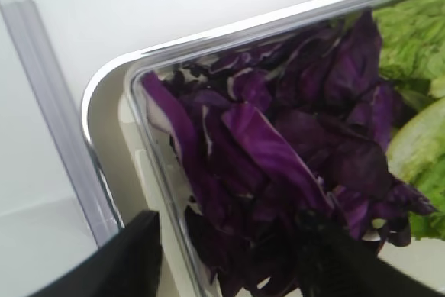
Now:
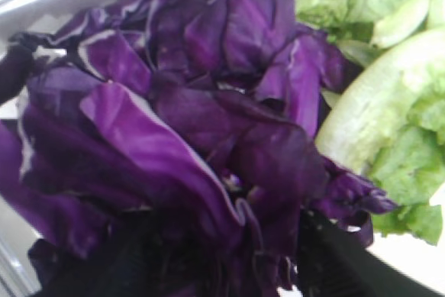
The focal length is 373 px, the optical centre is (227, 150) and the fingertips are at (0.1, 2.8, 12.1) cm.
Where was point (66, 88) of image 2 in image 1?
[214, 104]
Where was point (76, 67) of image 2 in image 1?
[214, 90]
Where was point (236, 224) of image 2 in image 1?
[328, 208]
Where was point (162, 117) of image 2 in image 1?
[278, 129]
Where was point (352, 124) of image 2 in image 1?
[407, 149]
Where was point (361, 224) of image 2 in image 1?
[399, 230]
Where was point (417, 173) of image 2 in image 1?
out of view
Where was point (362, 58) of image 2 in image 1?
[416, 103]
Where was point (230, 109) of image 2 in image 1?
[328, 128]
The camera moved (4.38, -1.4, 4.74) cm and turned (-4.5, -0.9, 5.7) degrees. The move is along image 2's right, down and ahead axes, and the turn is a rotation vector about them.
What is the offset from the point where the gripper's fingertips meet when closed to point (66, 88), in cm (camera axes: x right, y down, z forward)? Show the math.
Same point in image 1: (214, 104)
Lens distortion: small
With the camera's turn undone = (214, 104) rotated by (4.5, 0.9, -5.7) degrees = (214, 75)
Shift in x = 214 - 66 = 148 px
Pixels from centre = 214 - 227 = -13 px
Depth = (focal length * move right - pixels from centre * move ahead) / shift = (373 * 4.38 - (-13) * 4.74) / 148 = (1633.74 - (-61.62)) / 148 = 1695.36 / 148 = 11.5 cm
Right of the camera = (x - centre x) * depth / focal length = (66 - 227) * 11.5 / 373 = -5.0 cm
Down from the camera = (y - centre y) * depth / focal length = (88 - 150) * 11.5 / 373 = -1.9 cm
From the fingertips = (right, down, depth) - fingertips = (-5.0, -1.9, 11.5) - (0.1, 2.8, 12.1) = (-5.1, -4.7, -0.6) cm
Between the fingers? no
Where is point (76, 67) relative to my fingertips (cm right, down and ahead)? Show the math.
Same point in image 1: (214, 90)
Lens distortion: small
With the camera's turn undone = (214, 90) rotated by (4.5, 0.9, -5.7) degrees = (212, 61)
Shift in x = 212 - 76 = 136 px
Pixels from centre = 212 - 227 = -15 px
Depth = (focal length * move right - pixels from centre * move ahead) / shift = (373 * 4.38 - (-15) * 4.74) / 136 = (1633.74 - (-71.1)) / 136 = 1704.84 / 136 = 12.5 cm
Right of the camera = (x - centre x) * depth / focal length = (76 - 227) * 12.5 / 373 = -5.1 cm
Down from the camera = (y - centre y) * depth / focal length = (67 - 150) * 12.5 / 373 = -2.8 cm
From the fingertips = (right, down, depth) - fingertips = (-5.1, -2.8, 12.5) - (0.1, 2.8, 12.1) = (-5.2, -5.6, 0.4) cm
Between the fingers? no
